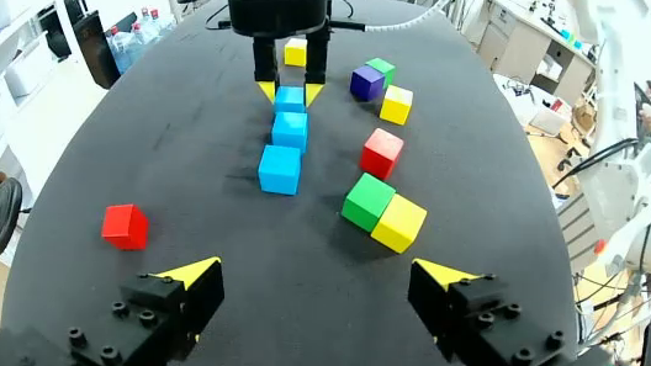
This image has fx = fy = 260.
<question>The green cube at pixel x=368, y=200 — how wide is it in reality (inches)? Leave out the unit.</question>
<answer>1.2</answer>
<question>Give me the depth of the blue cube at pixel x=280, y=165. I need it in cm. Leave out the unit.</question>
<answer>21.0</answer>
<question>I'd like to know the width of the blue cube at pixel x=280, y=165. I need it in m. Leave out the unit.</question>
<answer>0.032</answer>
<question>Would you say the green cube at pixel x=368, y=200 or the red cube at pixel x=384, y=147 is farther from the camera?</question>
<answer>red cube</answer>
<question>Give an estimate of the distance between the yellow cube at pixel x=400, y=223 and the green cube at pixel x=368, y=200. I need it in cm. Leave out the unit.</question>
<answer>3.1</answer>
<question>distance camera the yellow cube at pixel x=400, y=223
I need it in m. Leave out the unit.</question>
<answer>0.183</answer>
